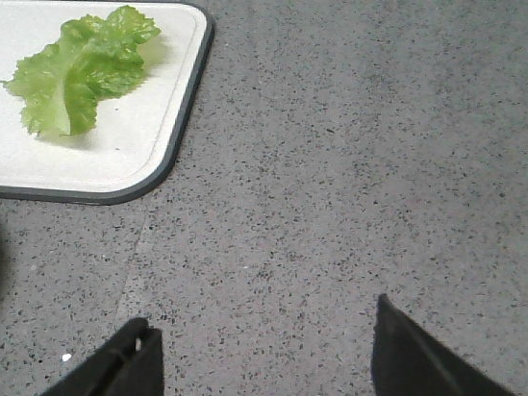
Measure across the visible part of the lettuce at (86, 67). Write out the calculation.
Physical span ~ 13.8 cm
Opposite edges: (23, 122), (146, 17)
Span in the image = sqrt((146 - 23)**2 + (122 - 17)**2) = 162 px
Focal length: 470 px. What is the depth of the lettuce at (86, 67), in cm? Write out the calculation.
Depth = focal length * physical span / span in the image = 470 * 13.8 / 162 = 40.0 cm
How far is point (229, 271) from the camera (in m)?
0.29
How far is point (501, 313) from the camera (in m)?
0.27
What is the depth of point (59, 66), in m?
0.39
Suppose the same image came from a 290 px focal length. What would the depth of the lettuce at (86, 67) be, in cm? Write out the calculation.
Depth = focal length * physical span / span in the image = 290 * 13.8 / 162 = 24.7 cm
